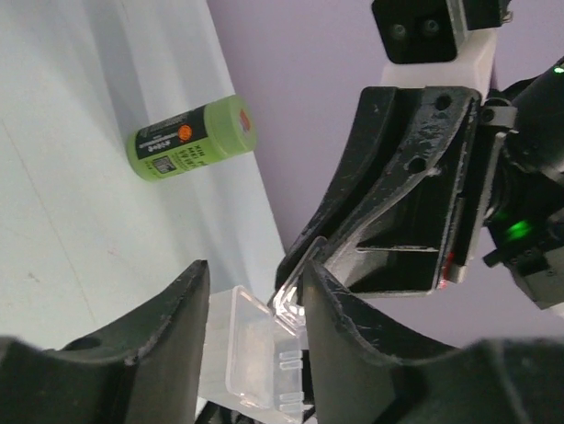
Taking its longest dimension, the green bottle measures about 11.3 cm.
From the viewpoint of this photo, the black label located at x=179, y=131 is 33.2 cm away.
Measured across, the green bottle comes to 4.6 cm.
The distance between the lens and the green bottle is 32.5 cm.
